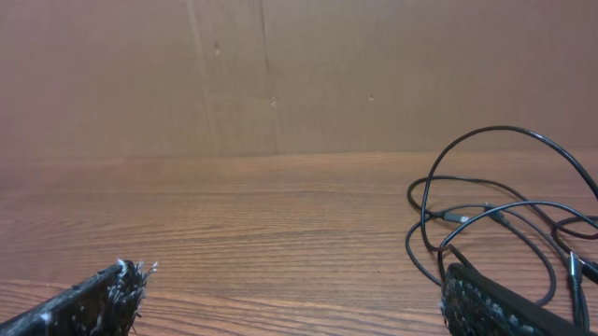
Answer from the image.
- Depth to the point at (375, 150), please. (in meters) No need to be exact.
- around 0.62 m
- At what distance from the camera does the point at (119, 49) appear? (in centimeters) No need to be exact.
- around 62 cm
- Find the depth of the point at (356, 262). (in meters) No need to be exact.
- around 0.35 m
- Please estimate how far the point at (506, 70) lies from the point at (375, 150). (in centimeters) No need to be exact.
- around 26 cm
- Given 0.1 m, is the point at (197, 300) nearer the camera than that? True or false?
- false
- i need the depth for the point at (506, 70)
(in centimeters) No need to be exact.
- around 52 cm
